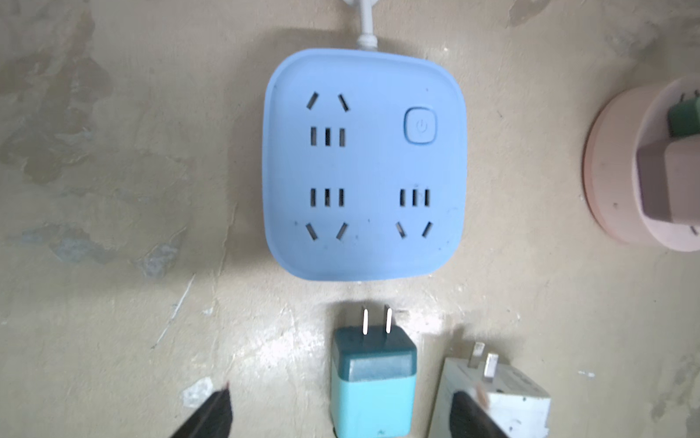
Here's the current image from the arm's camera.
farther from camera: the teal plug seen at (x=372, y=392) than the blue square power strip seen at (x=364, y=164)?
Yes.
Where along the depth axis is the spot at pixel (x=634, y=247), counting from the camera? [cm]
About 21.3 centimeters.
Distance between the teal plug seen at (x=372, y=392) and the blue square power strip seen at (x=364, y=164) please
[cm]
About 10.7 centimeters.
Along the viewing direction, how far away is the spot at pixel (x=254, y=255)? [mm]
About 152 millimeters.
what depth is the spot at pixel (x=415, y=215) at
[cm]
About 13.4 centimeters.
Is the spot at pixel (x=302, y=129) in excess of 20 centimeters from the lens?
No.
